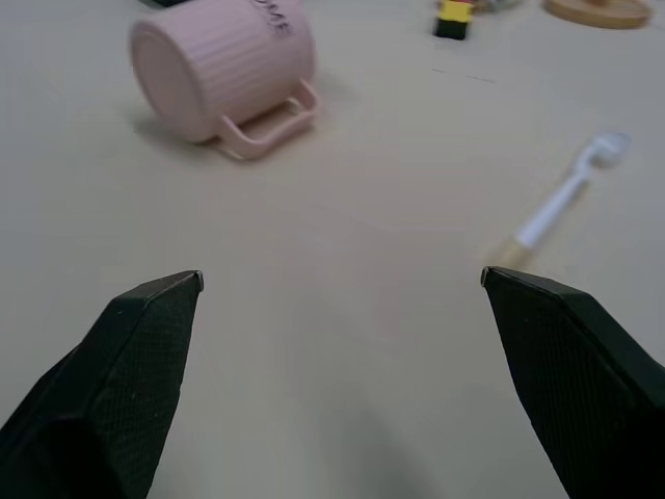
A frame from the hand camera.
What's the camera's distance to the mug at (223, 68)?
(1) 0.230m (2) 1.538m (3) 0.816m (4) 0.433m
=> 1
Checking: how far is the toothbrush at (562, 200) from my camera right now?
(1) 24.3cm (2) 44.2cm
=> 1
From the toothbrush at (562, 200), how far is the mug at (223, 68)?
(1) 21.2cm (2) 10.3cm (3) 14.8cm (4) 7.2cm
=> 1
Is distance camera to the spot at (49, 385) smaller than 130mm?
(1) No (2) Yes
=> 2
